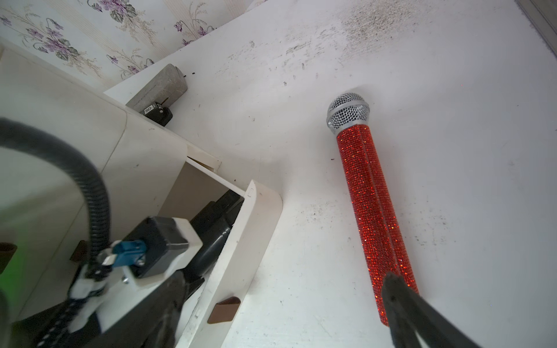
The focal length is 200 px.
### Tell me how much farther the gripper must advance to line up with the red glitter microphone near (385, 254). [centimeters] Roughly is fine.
Something like 7 cm.

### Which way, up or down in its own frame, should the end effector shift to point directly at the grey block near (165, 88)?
Go up.

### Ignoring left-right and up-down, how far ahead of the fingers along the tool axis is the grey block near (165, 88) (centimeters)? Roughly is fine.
37 cm forward.

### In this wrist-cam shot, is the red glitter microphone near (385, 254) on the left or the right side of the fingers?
Right, I think.

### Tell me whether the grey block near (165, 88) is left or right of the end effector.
Left, I think.

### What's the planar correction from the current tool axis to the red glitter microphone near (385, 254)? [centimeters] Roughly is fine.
You'd move 10 cm right and 6 cm down.

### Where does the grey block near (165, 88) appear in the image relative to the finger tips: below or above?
The grey block near (165, 88) appears above the finger tips in the image.

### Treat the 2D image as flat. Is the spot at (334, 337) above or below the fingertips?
The spot at (334, 337) appears below the fingertips in the 2D image.

